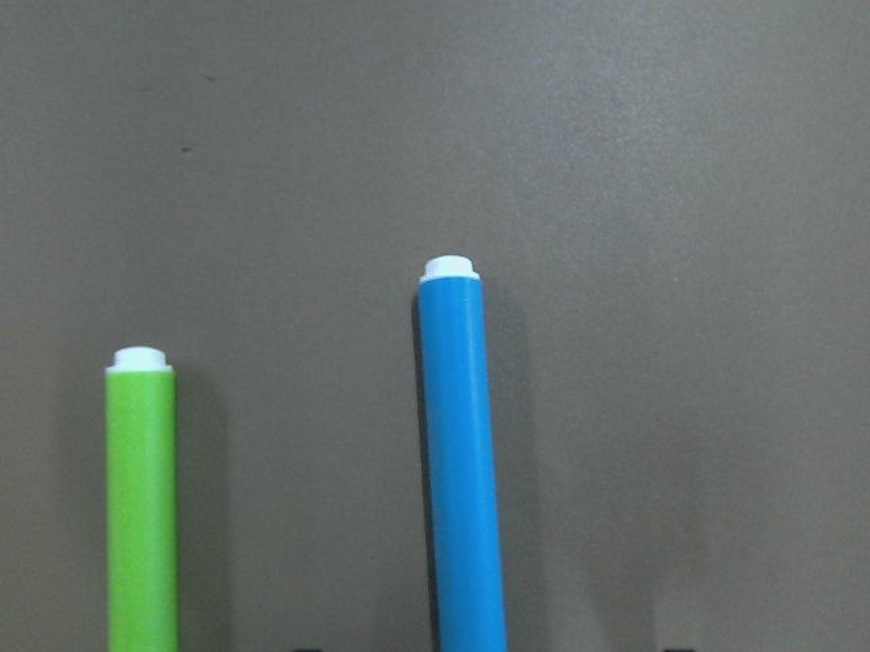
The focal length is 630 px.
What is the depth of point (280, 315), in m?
0.164
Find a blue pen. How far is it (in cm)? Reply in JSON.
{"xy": [451, 295], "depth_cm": 14.9}
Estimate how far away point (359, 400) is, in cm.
16.1
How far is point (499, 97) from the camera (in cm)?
17.0
